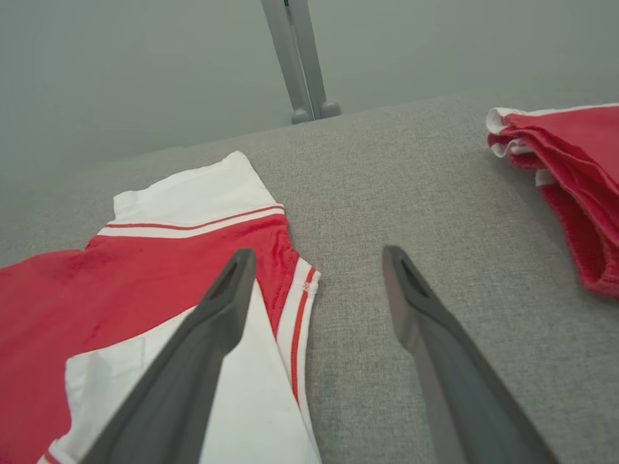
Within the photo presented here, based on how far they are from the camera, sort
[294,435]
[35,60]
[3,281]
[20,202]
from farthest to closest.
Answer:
[35,60] → [20,202] → [3,281] → [294,435]

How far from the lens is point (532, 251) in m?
0.18

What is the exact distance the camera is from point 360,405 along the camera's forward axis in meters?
0.15

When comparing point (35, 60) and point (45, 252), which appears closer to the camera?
point (45, 252)

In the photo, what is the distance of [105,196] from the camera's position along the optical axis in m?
0.34

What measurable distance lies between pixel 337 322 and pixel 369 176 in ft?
0.42

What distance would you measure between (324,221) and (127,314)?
0.489 ft

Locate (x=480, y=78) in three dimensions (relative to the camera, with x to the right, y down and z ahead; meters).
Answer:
(0.301, -0.270, 0.550)

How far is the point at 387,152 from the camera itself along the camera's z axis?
27.7 centimetres

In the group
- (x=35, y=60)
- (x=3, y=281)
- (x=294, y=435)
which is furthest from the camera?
(x=35, y=60)

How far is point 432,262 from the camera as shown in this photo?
0.633ft

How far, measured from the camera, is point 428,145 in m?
0.27

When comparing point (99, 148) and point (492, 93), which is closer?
point (492, 93)

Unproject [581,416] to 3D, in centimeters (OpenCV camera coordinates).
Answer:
(11.8, 8.0, 13.2)

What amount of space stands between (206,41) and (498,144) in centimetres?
50.8

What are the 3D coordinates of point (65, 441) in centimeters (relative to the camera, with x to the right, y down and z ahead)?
(-12.2, 10.5, 15.1)

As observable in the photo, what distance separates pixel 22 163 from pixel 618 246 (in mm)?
1044

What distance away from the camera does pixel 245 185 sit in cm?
27.9

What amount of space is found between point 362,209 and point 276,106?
18.14 inches

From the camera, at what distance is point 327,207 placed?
0.24 metres

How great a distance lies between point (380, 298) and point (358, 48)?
508 millimetres

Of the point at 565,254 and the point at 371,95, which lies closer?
the point at 565,254

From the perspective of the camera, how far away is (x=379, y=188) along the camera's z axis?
24.5 cm
